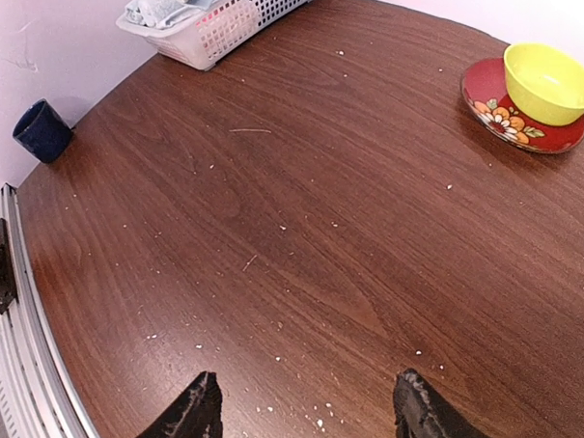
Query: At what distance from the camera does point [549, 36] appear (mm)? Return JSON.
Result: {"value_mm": 296}
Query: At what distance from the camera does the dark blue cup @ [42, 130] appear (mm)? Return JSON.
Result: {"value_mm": 430}
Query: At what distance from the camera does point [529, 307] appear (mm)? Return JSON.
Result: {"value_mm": 209}
